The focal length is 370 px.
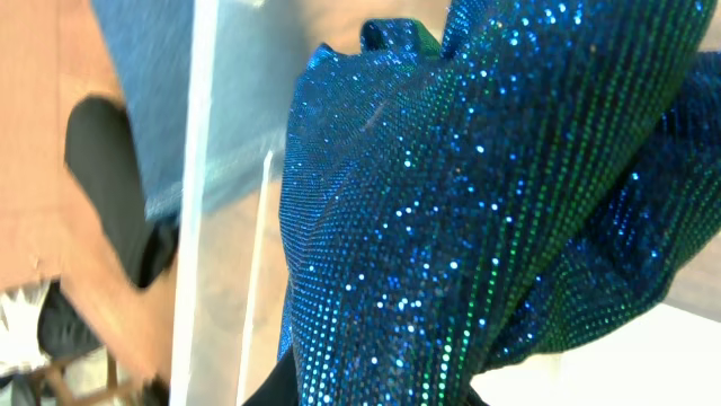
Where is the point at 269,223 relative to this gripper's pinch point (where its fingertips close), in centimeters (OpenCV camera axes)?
(-4.9, -2.2, 11.1)

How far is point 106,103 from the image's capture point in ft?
1.546

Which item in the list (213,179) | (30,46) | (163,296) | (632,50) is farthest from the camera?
(30,46)

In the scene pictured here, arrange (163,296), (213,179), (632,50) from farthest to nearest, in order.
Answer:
(163,296), (213,179), (632,50)

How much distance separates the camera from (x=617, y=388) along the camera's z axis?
18.7 centimetres

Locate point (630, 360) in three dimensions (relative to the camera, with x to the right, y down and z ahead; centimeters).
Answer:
(13.8, 8.0, 18.3)

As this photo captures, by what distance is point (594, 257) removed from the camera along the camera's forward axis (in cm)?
7.5

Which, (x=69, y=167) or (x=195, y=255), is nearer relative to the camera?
(x=195, y=255)

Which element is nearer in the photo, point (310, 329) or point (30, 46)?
point (310, 329)

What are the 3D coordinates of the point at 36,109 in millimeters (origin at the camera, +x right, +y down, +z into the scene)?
(-553, -158, 624)

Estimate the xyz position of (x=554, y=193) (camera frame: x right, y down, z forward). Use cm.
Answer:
(3.4, -0.1, 6.3)

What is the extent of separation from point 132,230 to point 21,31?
17.72 inches

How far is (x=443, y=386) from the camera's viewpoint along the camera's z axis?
0.059 metres

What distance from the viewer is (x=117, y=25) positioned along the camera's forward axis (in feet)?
1.139

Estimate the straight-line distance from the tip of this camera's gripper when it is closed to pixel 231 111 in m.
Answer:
0.120

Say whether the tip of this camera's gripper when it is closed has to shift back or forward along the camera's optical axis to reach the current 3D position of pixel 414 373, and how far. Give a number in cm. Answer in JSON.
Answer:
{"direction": "back", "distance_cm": 3.3}

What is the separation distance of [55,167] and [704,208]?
0.864 meters

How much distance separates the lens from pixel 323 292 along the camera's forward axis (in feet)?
0.215

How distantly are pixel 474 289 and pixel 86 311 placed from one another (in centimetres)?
80.9

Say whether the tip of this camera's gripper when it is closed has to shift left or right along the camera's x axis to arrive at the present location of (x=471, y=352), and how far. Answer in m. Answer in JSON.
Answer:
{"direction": "right", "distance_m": 0.019}

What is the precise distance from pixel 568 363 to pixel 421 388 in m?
0.187

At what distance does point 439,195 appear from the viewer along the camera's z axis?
0.215 feet

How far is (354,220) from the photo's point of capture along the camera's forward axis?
0.225ft

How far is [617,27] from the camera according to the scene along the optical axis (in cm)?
5.7

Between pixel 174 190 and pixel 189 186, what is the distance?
172 millimetres

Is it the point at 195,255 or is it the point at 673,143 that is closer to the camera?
the point at 673,143
